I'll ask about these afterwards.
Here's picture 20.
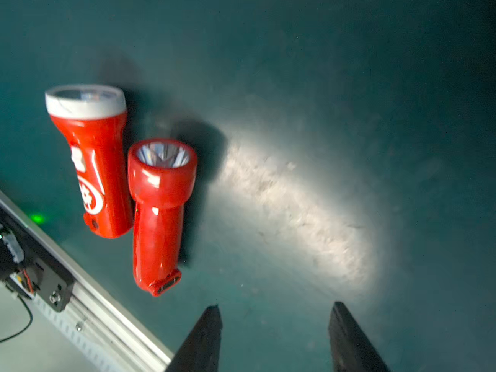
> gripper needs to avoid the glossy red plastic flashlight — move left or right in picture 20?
right
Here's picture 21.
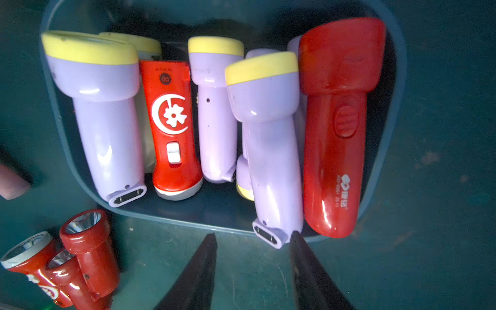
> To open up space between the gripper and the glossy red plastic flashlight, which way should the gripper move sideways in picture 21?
left
